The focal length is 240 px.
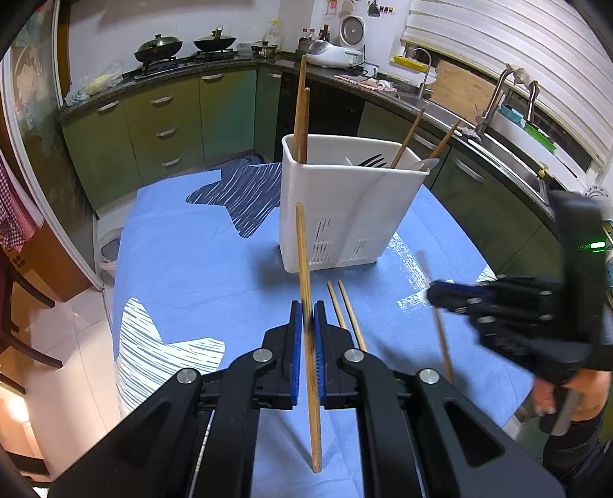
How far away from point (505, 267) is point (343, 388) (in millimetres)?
901

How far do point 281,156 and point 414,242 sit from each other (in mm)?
1311

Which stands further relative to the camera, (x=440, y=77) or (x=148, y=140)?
(x=148, y=140)

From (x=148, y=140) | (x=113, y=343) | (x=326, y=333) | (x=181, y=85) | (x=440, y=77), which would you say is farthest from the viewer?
(x=148, y=140)

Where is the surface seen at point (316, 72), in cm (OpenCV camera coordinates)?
(4.8, -87.1, 95.5)

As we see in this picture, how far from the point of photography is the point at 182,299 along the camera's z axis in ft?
0.833

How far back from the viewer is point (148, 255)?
11.21 inches

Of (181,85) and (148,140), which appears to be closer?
(181,85)

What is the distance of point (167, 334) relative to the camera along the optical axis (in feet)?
0.733

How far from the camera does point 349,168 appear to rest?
7.28 inches

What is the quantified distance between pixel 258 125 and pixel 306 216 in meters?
1.574

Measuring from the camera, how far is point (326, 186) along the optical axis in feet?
0.642

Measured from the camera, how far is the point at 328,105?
3.193 ft

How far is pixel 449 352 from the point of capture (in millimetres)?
250

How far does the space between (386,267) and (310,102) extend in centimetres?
105.4

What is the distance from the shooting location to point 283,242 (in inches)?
10.39

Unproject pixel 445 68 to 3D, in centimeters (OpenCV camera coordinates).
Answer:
(74.6, -97.2, 85.9)
